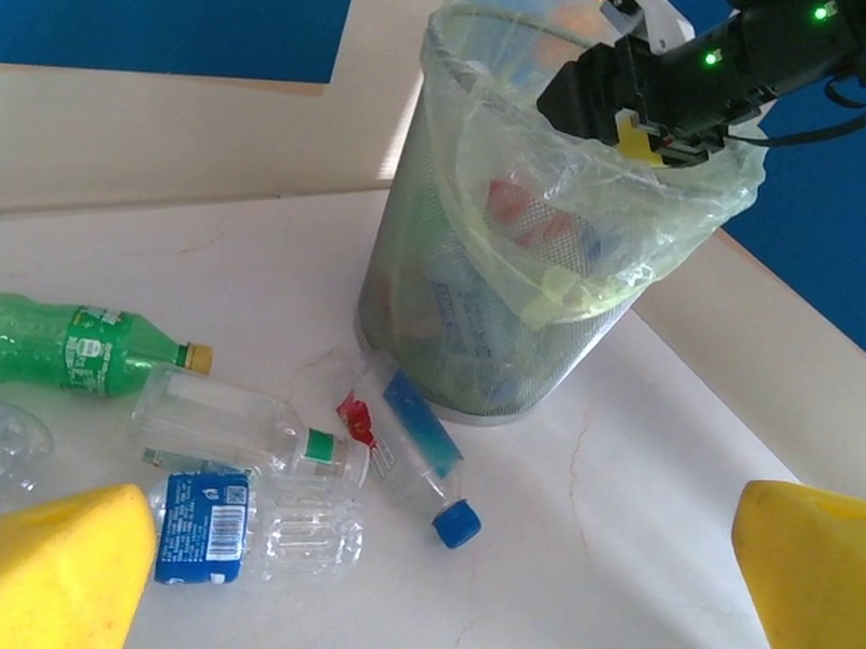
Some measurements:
Side of the gripper the green bottle at (61, 343) is on (as seen in the image): left
Relative to the green bottle at (61, 343), the blue label at (203, 529) is on the right in the image.
Toward the blue label at (203, 529), the green bottle at (61, 343) must move in the image in this vertical direction: down.
